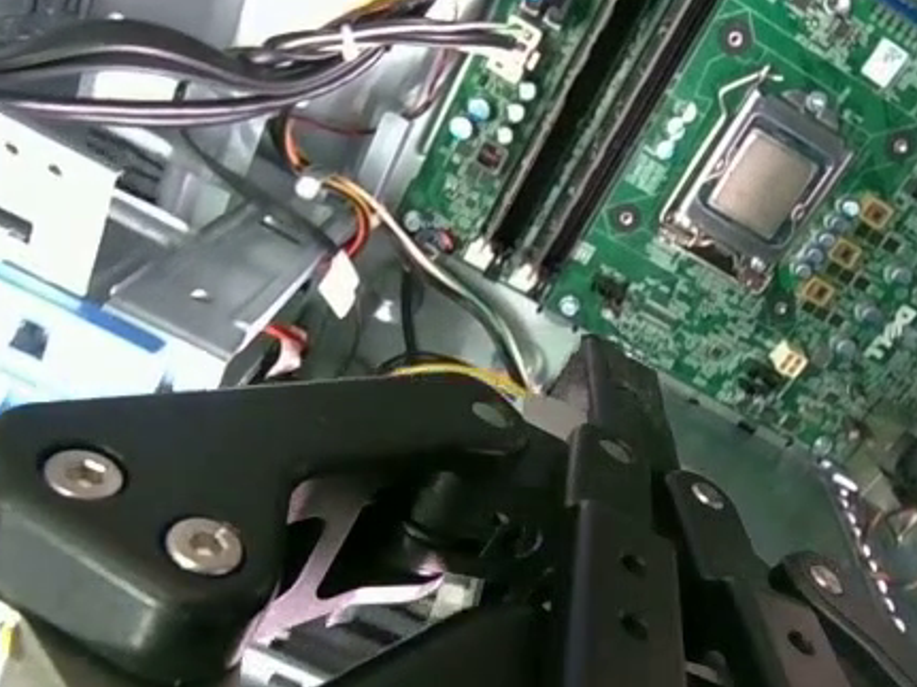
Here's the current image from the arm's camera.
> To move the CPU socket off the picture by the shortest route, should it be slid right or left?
Right.
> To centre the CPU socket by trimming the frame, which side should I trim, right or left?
Left.
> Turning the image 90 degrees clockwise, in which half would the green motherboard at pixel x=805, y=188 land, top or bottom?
Bottom.
